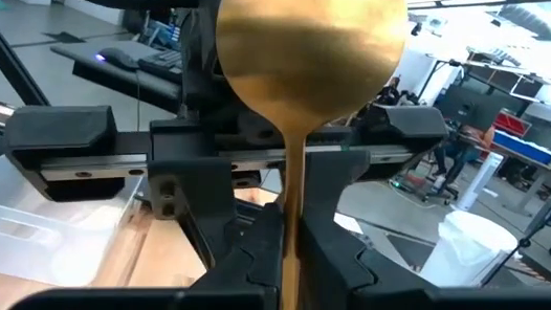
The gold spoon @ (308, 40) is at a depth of 0.089 metres.
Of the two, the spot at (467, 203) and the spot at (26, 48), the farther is the spot at (467, 203).
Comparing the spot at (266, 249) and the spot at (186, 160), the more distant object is the spot at (186, 160).
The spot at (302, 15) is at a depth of 0.087 metres.
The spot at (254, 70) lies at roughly 0.094 metres from the camera.
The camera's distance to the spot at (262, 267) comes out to 0.064 metres.
